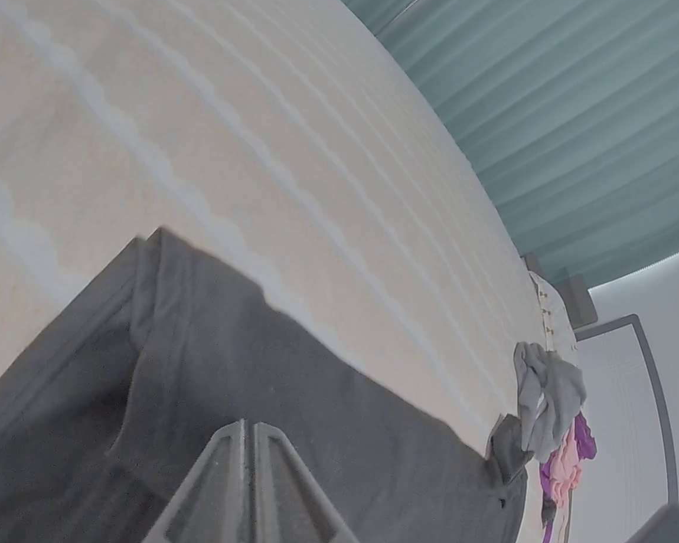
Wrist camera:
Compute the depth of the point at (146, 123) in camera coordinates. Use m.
approximately 0.134 m

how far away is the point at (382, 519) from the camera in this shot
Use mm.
approximately 155 mm

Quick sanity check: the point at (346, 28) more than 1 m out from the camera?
no

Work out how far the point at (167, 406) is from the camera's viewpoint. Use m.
approximately 0.091 m

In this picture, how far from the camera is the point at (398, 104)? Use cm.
approximately 59.6 cm

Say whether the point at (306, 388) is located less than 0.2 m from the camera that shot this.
yes

